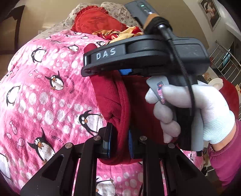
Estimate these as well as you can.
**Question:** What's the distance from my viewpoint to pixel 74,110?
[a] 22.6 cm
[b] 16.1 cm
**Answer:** b

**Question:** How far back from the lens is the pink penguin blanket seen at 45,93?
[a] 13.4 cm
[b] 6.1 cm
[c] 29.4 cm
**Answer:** a

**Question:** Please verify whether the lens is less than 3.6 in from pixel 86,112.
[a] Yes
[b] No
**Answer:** b

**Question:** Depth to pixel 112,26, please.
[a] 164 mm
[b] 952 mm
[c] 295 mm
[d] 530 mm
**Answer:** d

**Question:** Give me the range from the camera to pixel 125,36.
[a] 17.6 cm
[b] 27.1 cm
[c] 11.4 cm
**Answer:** b

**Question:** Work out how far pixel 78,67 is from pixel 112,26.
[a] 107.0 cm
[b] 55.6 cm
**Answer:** b

